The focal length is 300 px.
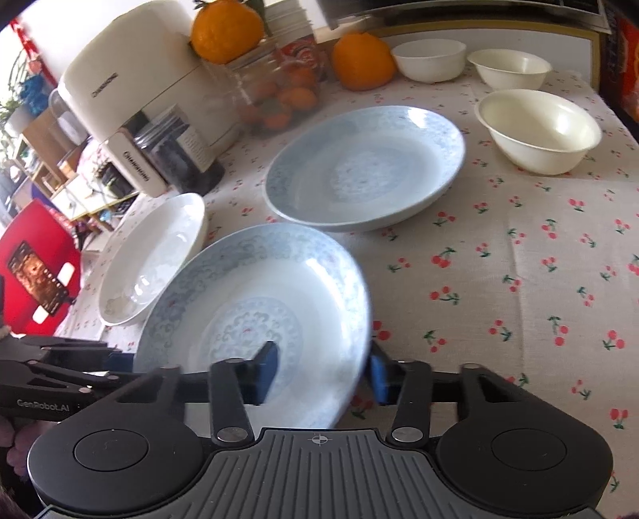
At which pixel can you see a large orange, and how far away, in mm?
[363,61], 348 mm

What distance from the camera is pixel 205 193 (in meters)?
0.363

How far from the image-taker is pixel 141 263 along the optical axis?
321 millimetres

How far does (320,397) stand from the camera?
124mm

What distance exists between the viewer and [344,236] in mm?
225

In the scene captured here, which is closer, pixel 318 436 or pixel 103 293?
pixel 318 436

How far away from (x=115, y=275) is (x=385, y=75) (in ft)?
1.487

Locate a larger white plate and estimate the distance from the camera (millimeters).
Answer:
(151, 255), 322 millimeters

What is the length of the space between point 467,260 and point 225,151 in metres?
0.386

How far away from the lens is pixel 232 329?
0.590 ft

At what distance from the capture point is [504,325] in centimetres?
13.9

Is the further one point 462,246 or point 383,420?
point 462,246

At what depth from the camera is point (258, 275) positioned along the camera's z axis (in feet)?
0.632

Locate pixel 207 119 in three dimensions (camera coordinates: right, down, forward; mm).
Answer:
(-160, -202, 373)

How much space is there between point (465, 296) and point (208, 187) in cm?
32.5

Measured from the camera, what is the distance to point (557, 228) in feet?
0.521

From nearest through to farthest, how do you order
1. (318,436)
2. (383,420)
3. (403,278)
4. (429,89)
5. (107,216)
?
(318,436) < (383,420) < (403,278) < (429,89) < (107,216)

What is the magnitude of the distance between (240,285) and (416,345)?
4.67 inches

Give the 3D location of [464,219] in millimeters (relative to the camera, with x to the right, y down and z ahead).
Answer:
(103, -29, 194)

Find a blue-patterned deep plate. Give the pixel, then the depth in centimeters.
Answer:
[248, 287], 19.2 centimeters
